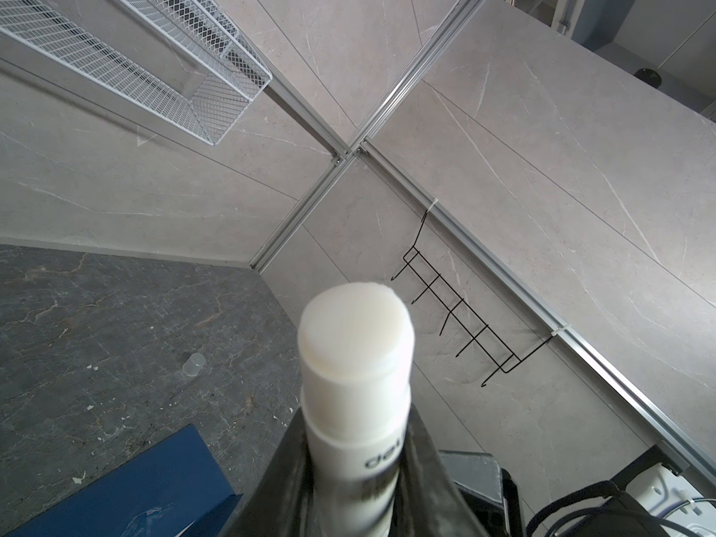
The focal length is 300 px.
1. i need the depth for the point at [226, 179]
Approximately 64.4 centimetres.
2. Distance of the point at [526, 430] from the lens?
Approximately 65.9 centimetres.
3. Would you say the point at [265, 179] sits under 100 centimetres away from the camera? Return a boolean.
True
